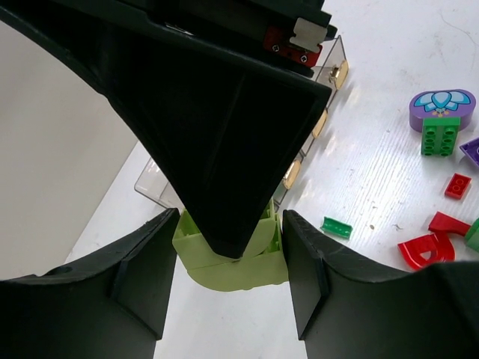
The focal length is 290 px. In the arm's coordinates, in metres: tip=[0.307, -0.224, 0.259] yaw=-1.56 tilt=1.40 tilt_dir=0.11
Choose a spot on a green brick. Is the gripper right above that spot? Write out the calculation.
Green brick: pixel (439, 131)
Spot straight below the gripper: (336, 283)
Gap right in the image ≈ 0.138 m
Gap up in the image ≈ 0.133 m
Image right, in the arm's axes = (cos(yaw), sin(yaw)) = (cos(-1.56), sin(-1.56)) = (0.011, -1.000)
Image up, in the arm's axes = (-sin(yaw), cos(yaw)) = (1.000, 0.011)
Move = gap right · image right + gap up · image up = 0.138 · (0.011, -1.000) + 0.133 · (1.000, 0.011) = (0.135, -0.137) m
Target = tip + move = (0.307, -0.224) + (0.135, -0.137) = (0.442, -0.361) m
Length of the move = √(0.135² + (-0.137)²) = 0.192 m
Lined up (within 0.02 m)? 0.192 ≥ 0.02, so no
